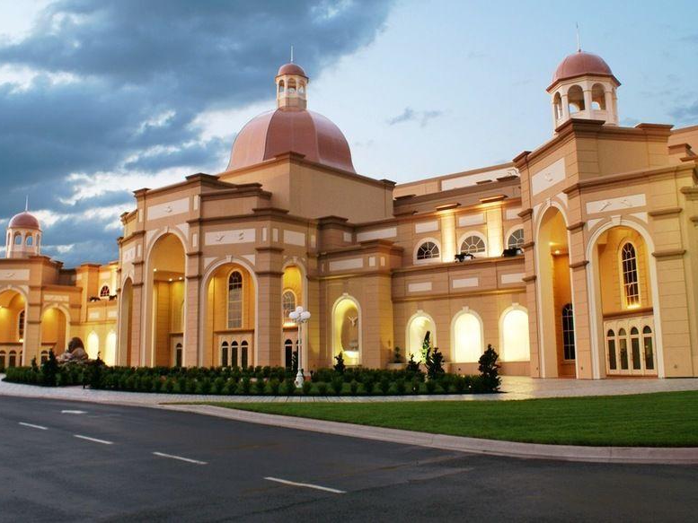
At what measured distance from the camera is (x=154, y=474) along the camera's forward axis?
970 cm

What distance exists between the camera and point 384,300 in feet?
132

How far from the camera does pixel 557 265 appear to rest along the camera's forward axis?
3359cm

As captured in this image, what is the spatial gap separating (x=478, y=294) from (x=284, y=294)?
13.3 meters

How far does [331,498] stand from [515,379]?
24.9 meters

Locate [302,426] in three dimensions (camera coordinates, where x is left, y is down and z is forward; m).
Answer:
(1.08, 3.82, 15.49)

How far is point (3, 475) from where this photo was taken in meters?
9.67

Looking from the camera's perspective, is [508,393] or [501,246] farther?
[501,246]

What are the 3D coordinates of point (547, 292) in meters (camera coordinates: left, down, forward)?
(-9.49, 1.50, 31.87)

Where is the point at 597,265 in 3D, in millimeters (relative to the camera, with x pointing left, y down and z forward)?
(-10610, 152, 28398)

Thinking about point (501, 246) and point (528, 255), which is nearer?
point (528, 255)

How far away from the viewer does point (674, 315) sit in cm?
2581

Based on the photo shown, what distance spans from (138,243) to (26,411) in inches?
1054

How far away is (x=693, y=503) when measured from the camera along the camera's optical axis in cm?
742

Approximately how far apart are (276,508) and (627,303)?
24.9 metres

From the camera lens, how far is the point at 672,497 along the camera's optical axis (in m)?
7.73

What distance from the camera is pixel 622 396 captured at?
1865 cm

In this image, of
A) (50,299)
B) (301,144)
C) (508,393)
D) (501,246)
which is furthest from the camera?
(50,299)

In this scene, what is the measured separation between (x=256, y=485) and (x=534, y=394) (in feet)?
48.4

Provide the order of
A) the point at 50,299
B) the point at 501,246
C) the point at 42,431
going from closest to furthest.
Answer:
the point at 42,431, the point at 501,246, the point at 50,299

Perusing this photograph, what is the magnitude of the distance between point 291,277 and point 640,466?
115ft

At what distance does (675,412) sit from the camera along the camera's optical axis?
47.8 ft

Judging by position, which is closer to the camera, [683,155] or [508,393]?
[508,393]
